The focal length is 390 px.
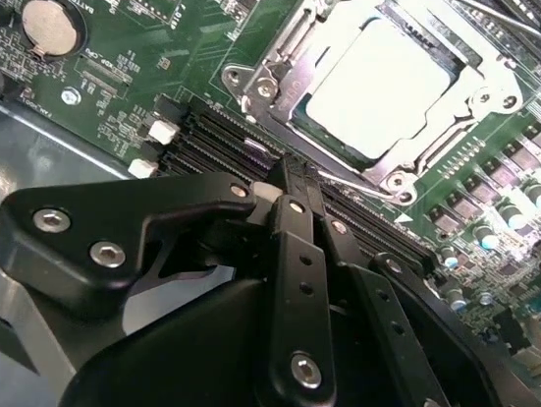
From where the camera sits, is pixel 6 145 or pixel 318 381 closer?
pixel 318 381

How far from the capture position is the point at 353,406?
6.8cm

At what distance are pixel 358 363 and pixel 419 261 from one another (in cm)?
13.1

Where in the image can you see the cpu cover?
[293, 39]

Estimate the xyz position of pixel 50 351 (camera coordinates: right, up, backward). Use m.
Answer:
(-0.037, -0.025, -0.064)

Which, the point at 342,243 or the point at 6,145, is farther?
the point at 6,145

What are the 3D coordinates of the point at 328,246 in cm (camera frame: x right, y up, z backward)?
(1.7, -1.2, -11.4)

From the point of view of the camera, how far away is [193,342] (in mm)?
66

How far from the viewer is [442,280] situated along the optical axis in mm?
184

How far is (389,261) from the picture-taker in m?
0.12

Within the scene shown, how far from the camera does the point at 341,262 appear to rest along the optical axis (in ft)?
0.35

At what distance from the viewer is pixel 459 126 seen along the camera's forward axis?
156mm

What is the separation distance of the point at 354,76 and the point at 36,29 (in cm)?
11.9

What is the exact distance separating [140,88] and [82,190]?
3.53 inches

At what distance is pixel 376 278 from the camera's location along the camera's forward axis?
0.327 ft

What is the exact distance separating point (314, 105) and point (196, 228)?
7.4 centimetres

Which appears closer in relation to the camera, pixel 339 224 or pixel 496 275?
pixel 339 224

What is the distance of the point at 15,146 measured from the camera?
15.0 centimetres

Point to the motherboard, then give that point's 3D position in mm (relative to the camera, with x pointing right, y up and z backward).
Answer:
[175,27], at (-36, 66, -144)
